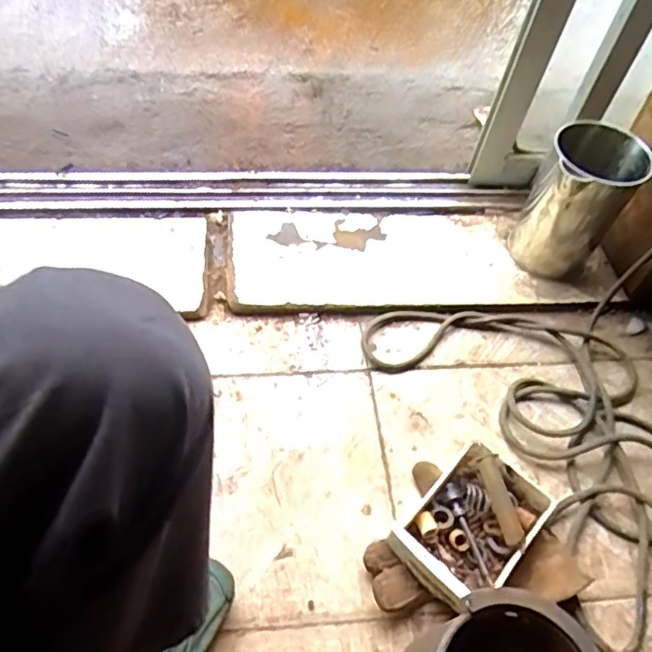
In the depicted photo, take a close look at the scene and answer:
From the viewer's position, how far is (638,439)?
83.5 centimetres

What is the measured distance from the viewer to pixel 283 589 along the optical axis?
0.683 m

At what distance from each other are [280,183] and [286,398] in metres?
0.403

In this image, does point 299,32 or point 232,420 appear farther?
point 299,32

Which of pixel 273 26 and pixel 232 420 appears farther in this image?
pixel 273 26

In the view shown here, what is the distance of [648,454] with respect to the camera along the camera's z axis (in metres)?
0.827

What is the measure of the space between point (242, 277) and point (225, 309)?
0.060 m

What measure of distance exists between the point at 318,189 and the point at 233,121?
0.205 meters

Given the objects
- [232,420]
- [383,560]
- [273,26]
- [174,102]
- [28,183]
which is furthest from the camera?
[273,26]

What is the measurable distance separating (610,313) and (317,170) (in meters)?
0.543

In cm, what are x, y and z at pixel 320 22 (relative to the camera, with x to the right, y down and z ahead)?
(-1.1, -60.7, 116.6)

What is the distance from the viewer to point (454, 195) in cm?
105.0

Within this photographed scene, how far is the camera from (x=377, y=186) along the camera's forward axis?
1.043 m

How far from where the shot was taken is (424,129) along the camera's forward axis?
3.628ft

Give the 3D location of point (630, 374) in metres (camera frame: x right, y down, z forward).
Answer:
(0.446, 0.071, 0.895)

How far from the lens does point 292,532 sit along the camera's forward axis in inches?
28.33

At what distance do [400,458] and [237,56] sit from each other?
78.4 cm

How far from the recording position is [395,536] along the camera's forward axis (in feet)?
2.232

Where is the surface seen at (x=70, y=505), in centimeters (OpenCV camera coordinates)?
(-10.8, 7.6, 25.2)

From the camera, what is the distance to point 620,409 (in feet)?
2.819

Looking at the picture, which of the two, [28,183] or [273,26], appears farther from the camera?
[273,26]

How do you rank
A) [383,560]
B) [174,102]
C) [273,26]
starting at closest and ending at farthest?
[383,560]
[174,102]
[273,26]

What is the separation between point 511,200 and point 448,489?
552 millimetres
